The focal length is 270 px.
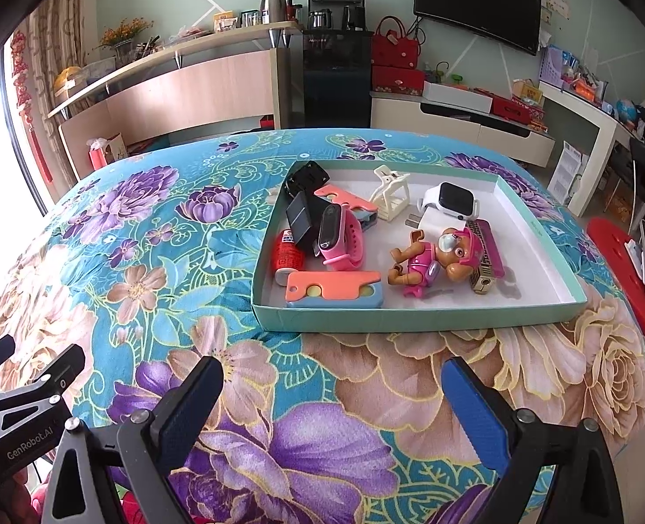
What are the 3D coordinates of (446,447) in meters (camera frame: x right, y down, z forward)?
(0.076, 0.112, 0.123)

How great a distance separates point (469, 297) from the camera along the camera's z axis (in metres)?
0.203

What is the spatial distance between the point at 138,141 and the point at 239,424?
191.2 cm

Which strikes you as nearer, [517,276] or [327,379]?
[327,379]

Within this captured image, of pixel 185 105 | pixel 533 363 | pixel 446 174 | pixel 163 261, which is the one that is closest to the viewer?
pixel 533 363

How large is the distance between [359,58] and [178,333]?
4.341 feet

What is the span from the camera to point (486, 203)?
309 mm

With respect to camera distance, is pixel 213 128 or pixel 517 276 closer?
pixel 517 276

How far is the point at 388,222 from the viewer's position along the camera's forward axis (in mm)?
276

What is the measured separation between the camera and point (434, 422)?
13.6 centimetres

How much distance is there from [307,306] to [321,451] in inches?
3.79

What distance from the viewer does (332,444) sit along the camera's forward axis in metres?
0.132

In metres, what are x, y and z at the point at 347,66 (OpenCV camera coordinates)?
(0.109, -0.924, 1.030)

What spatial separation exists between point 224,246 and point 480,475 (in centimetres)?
28.9

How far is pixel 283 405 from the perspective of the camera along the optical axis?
0.493ft

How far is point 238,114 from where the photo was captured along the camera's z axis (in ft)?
4.418

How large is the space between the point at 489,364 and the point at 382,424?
9.2 cm

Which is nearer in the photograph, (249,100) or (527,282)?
(527,282)

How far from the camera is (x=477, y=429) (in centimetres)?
6.7

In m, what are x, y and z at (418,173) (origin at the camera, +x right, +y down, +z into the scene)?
(0.126, -0.120, 0.331)

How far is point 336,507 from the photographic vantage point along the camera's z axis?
104 mm

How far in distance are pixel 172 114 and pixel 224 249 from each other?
1.580m

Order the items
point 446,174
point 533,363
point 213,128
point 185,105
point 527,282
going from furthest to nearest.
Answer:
point 213,128
point 185,105
point 446,174
point 527,282
point 533,363
